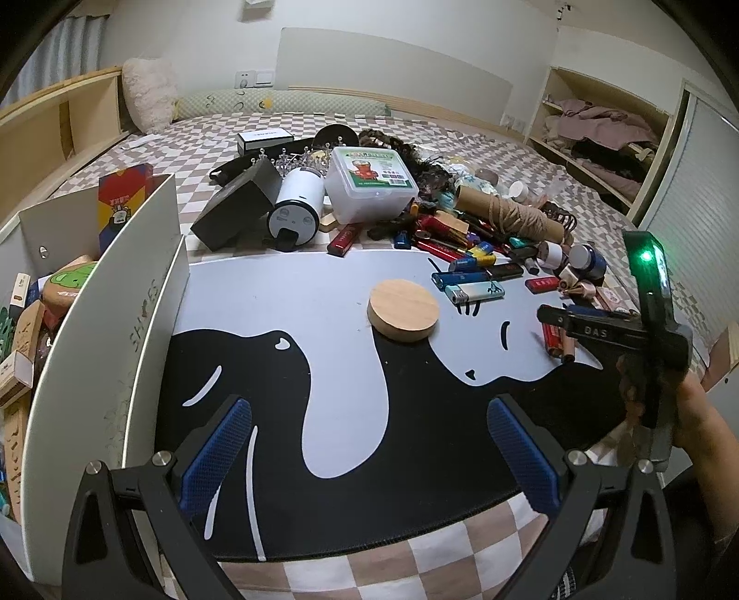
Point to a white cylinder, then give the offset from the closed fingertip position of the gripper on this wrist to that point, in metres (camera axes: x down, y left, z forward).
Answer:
(294,202), offset (-0.161, 0.079, 0.160)

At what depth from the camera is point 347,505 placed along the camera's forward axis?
0.489 ft

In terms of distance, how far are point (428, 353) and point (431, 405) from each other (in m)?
0.052

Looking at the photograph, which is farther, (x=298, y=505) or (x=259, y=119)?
(x=259, y=119)

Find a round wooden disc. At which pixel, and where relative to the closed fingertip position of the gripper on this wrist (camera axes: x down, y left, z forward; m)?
(403, 311), offset (-0.040, -0.033, 0.124)

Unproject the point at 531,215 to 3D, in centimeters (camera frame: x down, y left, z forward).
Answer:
(-16.1, -26.0, 37.4)

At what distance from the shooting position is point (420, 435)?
0.629 feet

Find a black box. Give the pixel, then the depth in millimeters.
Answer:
(235,207), 270 millimeters

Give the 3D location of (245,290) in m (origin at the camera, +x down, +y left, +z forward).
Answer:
(-0.027, 0.122, 0.267)

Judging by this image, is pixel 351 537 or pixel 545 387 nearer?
pixel 351 537

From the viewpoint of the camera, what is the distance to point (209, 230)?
28.3 centimetres

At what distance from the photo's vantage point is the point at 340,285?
28.9 centimetres

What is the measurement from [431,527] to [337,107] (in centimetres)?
123.5

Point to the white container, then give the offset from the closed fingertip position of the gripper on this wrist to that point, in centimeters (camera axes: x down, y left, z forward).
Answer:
(139, 296), offset (-4.9, 15.7, 1.9)

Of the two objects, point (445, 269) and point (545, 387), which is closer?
point (545, 387)

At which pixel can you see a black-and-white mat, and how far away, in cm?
(322,369), 22.0 cm

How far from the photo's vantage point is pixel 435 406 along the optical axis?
210mm

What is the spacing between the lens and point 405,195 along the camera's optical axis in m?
0.335

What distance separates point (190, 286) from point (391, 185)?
0.263 meters

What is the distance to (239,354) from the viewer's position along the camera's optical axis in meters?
0.216

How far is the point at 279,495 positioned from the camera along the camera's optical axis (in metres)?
0.146

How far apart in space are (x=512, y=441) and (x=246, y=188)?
1.011ft
